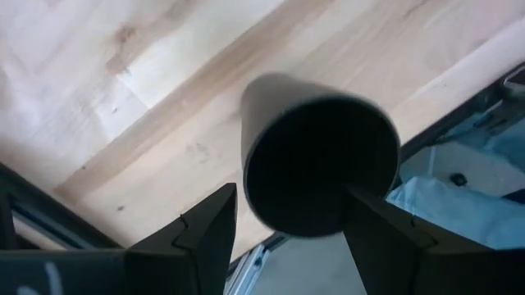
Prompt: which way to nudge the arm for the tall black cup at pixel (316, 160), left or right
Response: right

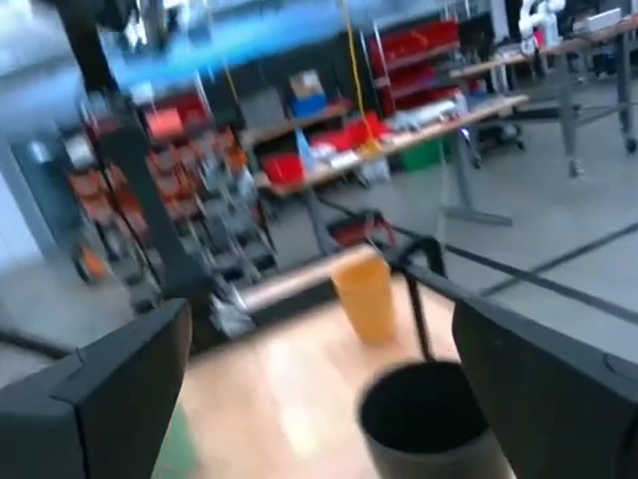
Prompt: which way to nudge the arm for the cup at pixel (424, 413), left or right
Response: right

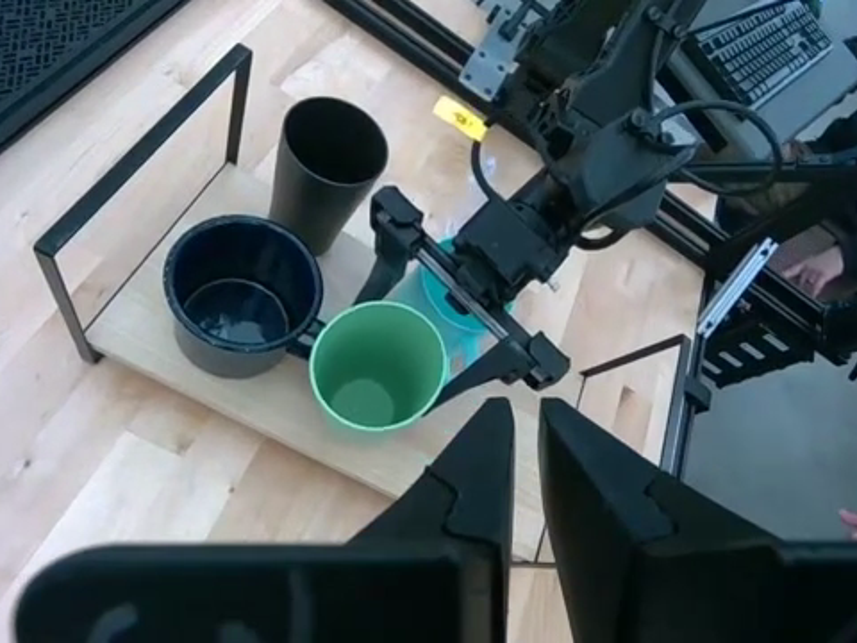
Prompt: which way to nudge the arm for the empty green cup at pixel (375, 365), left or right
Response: left

